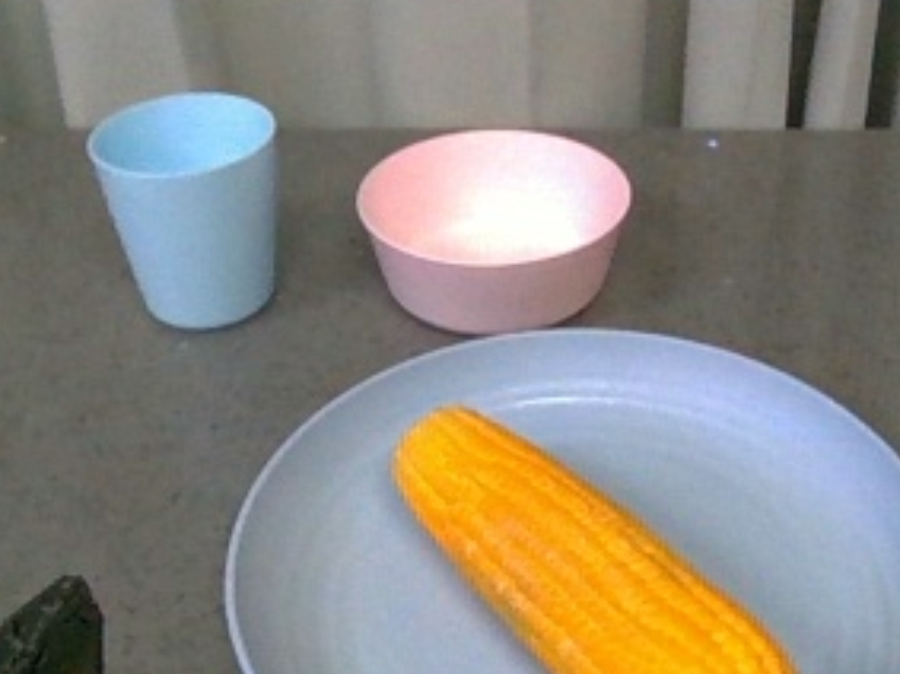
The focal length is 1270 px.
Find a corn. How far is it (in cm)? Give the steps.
Pixel: (653, 650)
Edges: (534, 653), (648, 532)
Size in the image = √((648 − 534)² + (653 − 532)²) = 166 px
Physical size ≈ 4.7 cm
Distance = focal length × physical size / size in the image = 1270 × 4.7 / 166 = 36.0 cm
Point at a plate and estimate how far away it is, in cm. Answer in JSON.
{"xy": [376, 659], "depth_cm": 38.4}
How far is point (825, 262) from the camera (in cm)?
58.6
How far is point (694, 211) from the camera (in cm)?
62.8
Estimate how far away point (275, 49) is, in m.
0.711
